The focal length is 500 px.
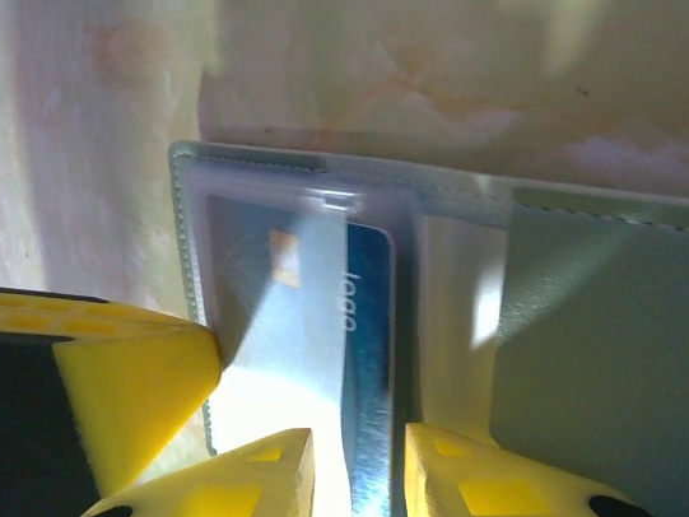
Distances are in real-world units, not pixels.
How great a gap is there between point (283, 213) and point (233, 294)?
3.1 centimetres

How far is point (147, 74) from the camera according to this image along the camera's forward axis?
150 millimetres

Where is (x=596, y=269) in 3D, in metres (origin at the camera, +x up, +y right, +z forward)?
(-0.001, 0.034, 0.066)

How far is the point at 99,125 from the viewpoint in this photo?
185 millimetres

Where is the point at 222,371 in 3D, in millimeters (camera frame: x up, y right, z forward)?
(-30, -33, 133)

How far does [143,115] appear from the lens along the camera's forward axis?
159mm

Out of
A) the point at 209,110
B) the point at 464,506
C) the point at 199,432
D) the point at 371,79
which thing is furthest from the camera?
the point at 199,432

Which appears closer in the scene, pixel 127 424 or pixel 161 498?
pixel 161 498

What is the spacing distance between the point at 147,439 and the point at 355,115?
0.266ft

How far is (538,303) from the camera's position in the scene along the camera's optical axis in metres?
0.07

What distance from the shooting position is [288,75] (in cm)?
10.6

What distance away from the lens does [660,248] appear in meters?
0.06

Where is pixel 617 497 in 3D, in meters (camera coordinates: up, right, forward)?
(-0.031, 0.035, 0.063)

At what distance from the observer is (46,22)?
0.20 m

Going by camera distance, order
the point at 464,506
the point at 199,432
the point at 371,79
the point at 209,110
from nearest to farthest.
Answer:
the point at 464,506 → the point at 371,79 → the point at 209,110 → the point at 199,432

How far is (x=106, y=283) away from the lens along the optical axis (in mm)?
223

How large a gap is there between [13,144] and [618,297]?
0.32 m

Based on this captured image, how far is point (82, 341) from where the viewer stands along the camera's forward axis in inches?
3.82

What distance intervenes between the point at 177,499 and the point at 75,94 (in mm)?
183

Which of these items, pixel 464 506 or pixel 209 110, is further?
pixel 209 110

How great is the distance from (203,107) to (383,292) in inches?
3.08

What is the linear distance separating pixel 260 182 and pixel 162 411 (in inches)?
2.18

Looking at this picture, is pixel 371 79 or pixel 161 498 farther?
pixel 371 79
